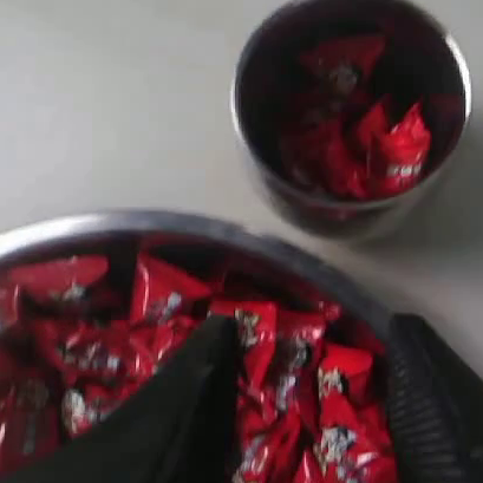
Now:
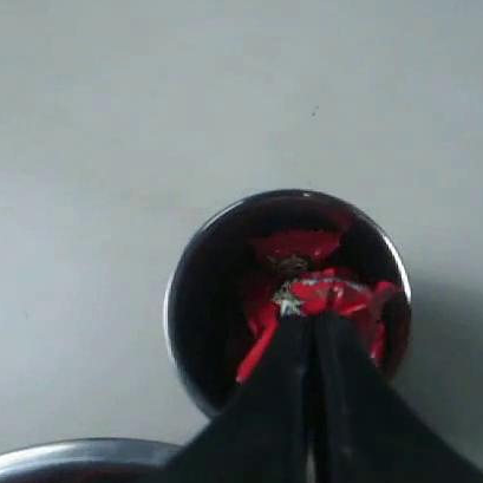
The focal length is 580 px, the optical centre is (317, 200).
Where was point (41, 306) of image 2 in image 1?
[90, 100]
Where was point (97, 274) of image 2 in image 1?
[143, 74]
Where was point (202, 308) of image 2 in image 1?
[260, 97]
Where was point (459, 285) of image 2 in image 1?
out of view
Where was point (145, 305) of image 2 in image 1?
[190, 108]
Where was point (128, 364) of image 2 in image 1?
[174, 160]
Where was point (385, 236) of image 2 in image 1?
[452, 42]
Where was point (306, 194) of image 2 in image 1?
out of view
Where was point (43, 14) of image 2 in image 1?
out of view
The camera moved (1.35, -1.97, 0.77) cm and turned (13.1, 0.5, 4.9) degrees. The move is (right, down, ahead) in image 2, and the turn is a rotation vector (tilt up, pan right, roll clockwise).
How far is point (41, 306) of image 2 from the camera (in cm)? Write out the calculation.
Same point in image 1: (90, 100)
Lens distortion: small
With the camera's turn undone = (90, 100) rotated by (-13.1, -0.5, -4.9) degrees = (84, 253)
Disparity in y = 253 - 306 = -53 px
Pixels from centre = 253 - 200 = 53 px
Depth = (focal length * move down - pixels from centre * move ahead) / disparity = (580 * (-1.97) - 53 * 0.77) / (-53) = (-1142.6 - 40.81) / (-53) = -1183.41 / (-53) = 22.3 cm
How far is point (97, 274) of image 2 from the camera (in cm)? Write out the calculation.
Same point in image 1: (143, 74)
Lens distortion: small
With the camera's turn undone = (143, 74) rotated by (-13.1, -0.5, -4.9) degrees = (137, 223)
Disparity in y = 223 - 274 = -51 px
Pixels from centre = 223 - 200 = 23 px
Depth = (focal length * move down - pixels from centre * move ahead) / disparity = (580 * (-1.97) - 23 * 0.77) / (-51) = (-1142.6 - 17.71) / (-51) = -1160.31 / (-51) = 22.8 cm
